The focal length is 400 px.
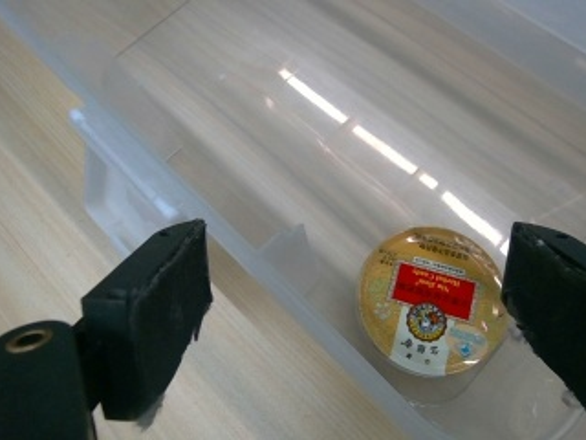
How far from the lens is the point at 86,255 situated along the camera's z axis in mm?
239

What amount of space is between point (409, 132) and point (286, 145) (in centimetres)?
7.6

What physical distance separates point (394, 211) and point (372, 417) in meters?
0.108

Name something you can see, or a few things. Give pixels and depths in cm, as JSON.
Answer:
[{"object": "small round tin", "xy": [433, 297], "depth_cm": 17.8}]

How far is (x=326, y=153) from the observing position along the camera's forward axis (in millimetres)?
242

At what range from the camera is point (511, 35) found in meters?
0.255

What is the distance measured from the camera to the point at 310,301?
214 millimetres

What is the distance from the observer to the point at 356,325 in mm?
207

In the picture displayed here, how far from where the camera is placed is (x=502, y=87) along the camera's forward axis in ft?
0.798

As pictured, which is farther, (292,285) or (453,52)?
(453,52)

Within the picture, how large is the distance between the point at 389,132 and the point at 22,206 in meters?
0.230

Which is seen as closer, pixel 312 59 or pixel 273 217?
pixel 273 217

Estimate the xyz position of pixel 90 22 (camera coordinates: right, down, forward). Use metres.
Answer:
(-0.148, -0.145, 0.303)

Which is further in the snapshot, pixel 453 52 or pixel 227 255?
pixel 453 52

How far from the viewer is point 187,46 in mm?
283

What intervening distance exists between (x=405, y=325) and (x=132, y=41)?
0.874ft

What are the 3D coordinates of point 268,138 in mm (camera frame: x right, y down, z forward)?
(-15, -51, 251)

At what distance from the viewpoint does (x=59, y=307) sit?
0.757 ft
